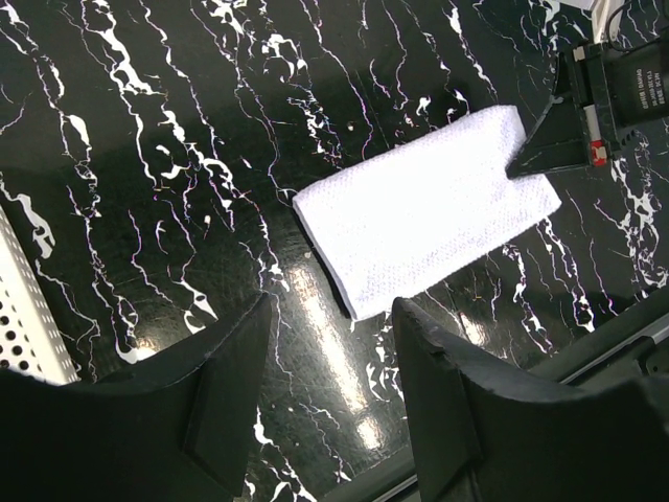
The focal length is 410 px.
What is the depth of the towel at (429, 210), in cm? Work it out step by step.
Physical size ≈ 12.6 cm
Opposite edges: (399, 147), (457, 268)
Size in the image = sqrt((457 - 399)^2 + (268 - 147)^2) = 134 px
Distance = focal length * physical size / size in the image = 410 * 12.6 / 134 = 38.6 cm
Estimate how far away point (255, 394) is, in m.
0.130
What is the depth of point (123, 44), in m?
0.336
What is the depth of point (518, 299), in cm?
41.2
